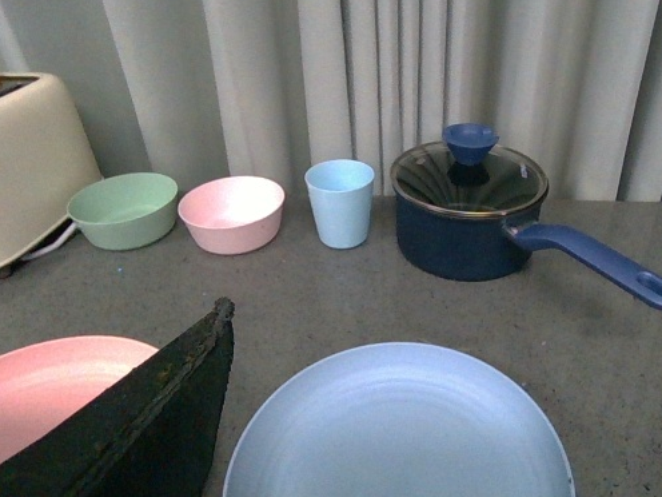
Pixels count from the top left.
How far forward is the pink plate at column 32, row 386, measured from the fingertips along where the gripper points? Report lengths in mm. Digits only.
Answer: 209
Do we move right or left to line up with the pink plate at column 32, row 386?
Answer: left
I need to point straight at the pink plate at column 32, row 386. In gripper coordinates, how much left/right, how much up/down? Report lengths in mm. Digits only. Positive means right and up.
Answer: (-301, -260)
